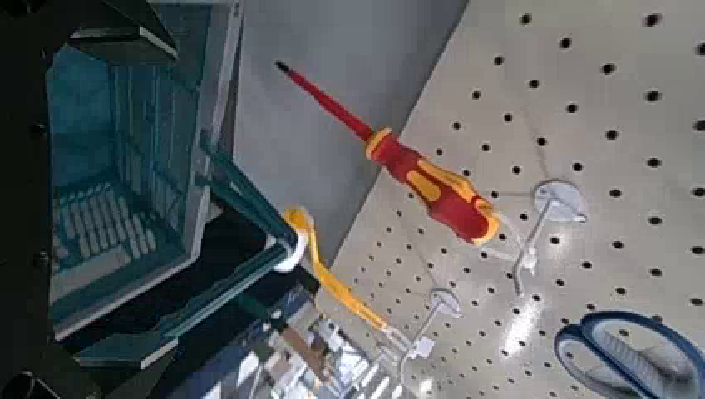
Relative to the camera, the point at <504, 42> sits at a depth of 239 mm.
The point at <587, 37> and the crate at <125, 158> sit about 450 mm from each other.
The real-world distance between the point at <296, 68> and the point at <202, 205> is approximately 186 mm.
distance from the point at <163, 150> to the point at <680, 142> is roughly 402 mm
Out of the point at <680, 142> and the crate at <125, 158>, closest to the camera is the point at <680, 142>.
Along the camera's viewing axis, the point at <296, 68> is 411 mm out.
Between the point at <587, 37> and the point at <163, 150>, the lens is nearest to the point at <587, 37>.
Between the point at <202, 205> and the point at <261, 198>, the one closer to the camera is the point at <261, 198>.
